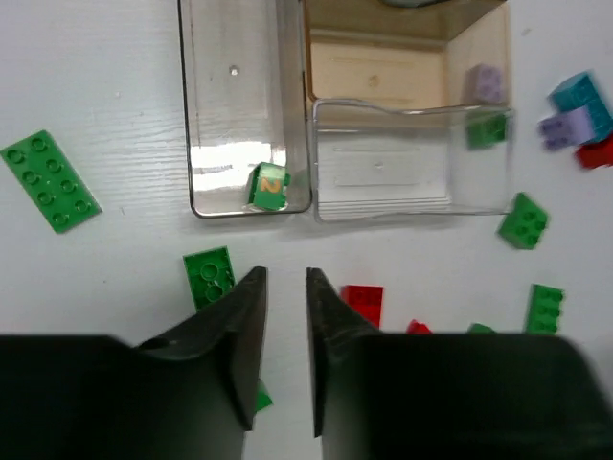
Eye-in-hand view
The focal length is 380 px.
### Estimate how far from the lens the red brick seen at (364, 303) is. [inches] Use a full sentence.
The red brick seen at (364, 303) lies at roughly 4.0 inches from the camera.

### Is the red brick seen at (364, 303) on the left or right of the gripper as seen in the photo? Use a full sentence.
To reach the red brick seen at (364, 303), the hand has to go right.

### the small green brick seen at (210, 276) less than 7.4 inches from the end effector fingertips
yes

